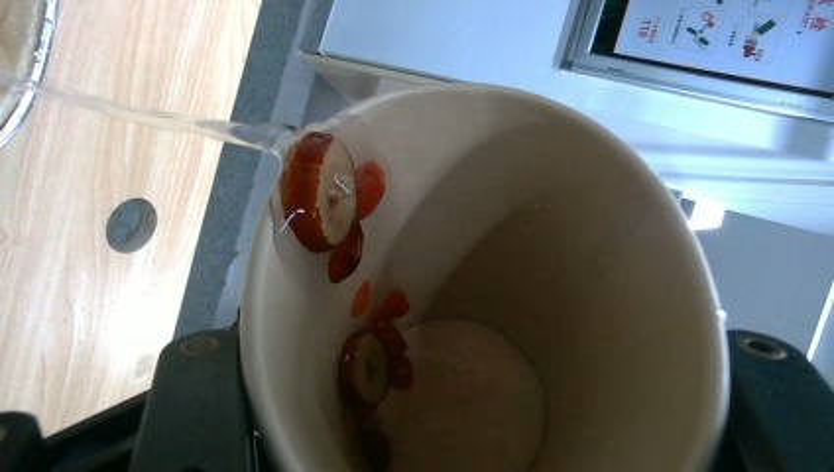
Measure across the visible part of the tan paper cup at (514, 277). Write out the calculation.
Real size ≈ 7.5 cm
Edge pixels: (249, 276), (709, 279)
Size in pixels = √((709 − 249)² + (279 − 276)²) = 460 px
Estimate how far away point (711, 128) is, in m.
1.290
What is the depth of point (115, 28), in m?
0.306
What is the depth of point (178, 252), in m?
0.431
